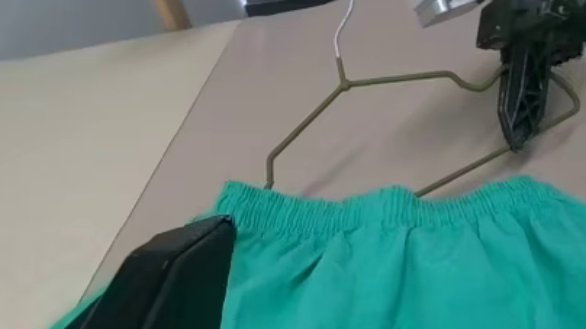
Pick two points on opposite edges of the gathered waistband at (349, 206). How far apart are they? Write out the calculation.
Actual size: about 20.5 cm
Edges: (216, 209), (538, 204)
Size in the image = sqrt((538 - 216)^2 + (209 - 204)^2) = 322 px
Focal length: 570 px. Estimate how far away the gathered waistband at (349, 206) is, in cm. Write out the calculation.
Distance from the camera = focal length * actual size / size in the image = 570 * 20.5 / 322 = 36.3 cm
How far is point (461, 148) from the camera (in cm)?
41.4
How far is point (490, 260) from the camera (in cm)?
29.7
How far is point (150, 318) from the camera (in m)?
0.068
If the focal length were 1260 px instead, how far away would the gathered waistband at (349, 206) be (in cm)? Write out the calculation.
Distance from the camera = focal length * actual size / size in the image = 1260 * 20.5 / 322 = 80.2 cm
